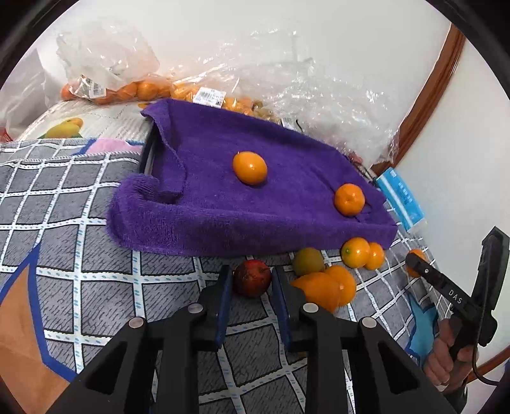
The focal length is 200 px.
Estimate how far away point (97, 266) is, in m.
0.09
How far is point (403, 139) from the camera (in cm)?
51.1
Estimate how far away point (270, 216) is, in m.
0.13
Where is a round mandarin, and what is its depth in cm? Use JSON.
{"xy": [349, 200], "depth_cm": 22.9}
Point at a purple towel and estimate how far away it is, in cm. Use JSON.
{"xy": [255, 197], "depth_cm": 19.2}
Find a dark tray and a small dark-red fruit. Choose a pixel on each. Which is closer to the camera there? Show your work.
Dark tray: pixel (150, 151), depth ≈ 14.8 cm
Small dark-red fruit: pixel (252, 278), depth ≈ 11.2 cm
Compare the depths: 11.2 < 14.8
Closer to the camera: small dark-red fruit
